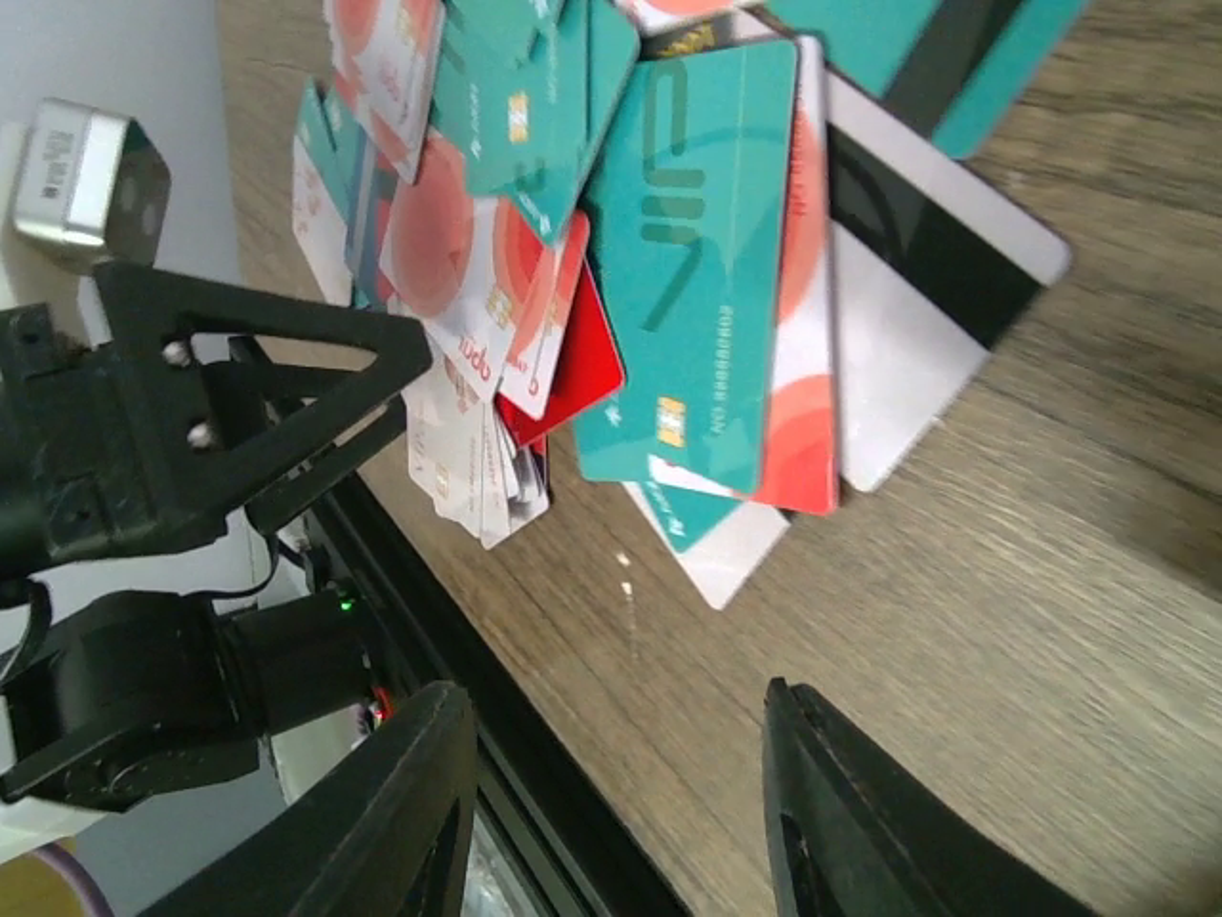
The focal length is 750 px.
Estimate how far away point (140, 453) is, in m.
0.173
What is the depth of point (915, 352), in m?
0.124
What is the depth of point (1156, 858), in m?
0.111
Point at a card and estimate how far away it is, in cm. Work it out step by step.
Pixel: (684, 195)
Opposite edges: (663, 459), (698, 55)
Size in the image = √((698 − 663)² + (459 − 55)²) = 406 px
Real size ≈ 8.6 cm
Depth = focal length × real size / size in the image = 750 × 8.6 / 406 = 15.9 cm
